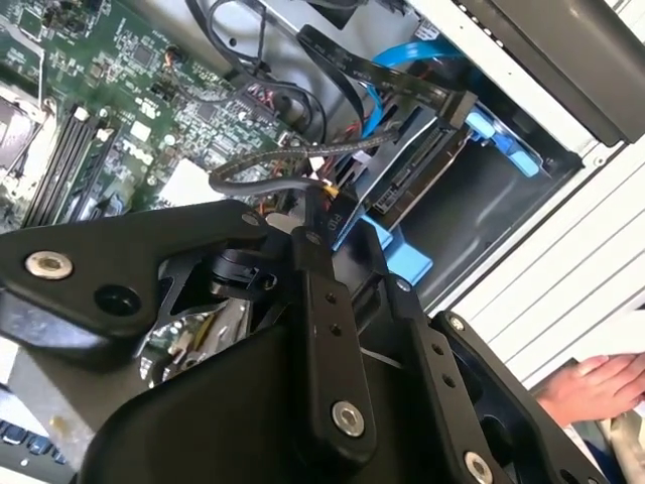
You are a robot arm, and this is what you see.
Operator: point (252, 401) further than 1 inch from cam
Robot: yes
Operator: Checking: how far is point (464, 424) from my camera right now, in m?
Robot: It's roughly 0.075 meters from the lens.
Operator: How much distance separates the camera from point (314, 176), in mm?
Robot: Somewhere near 286 millimeters.
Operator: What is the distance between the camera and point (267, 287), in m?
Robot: It's 0.115 meters away.
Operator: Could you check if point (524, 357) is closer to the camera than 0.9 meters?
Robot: yes
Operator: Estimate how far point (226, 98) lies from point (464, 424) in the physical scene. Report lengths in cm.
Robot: Looks like 29.5 centimeters.
